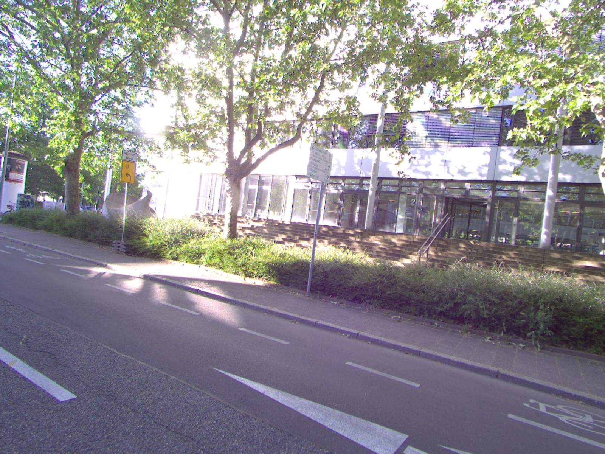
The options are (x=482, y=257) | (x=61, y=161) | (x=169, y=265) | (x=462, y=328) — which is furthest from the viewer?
(x=61, y=161)

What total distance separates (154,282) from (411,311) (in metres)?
6.33

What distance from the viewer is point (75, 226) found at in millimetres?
15694

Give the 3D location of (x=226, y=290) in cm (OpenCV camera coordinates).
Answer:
(-183, 147, 900)

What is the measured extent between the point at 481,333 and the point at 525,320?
813mm

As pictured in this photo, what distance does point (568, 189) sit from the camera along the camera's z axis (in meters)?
21.2

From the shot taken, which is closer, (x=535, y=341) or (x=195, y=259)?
(x=535, y=341)

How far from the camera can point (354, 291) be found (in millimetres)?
8876

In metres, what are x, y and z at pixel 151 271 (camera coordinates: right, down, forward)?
(-4.14, 1.19, 10.31)

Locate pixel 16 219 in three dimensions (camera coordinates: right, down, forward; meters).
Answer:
(-14.15, -0.37, 18.82)

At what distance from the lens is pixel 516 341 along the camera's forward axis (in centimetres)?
686

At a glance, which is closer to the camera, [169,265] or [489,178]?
[169,265]

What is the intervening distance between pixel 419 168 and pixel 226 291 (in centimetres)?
1553

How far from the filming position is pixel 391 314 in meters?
8.20

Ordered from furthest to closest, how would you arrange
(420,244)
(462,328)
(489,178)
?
(489,178)
(420,244)
(462,328)

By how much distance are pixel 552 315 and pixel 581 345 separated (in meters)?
0.70

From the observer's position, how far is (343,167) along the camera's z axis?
23703 millimetres

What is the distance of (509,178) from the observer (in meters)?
18.6

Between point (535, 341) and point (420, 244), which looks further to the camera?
point (420, 244)

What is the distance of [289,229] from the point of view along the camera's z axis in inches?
782

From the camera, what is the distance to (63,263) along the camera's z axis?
10451 millimetres

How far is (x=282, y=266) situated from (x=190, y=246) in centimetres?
364

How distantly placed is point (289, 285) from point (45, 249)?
8.86 metres
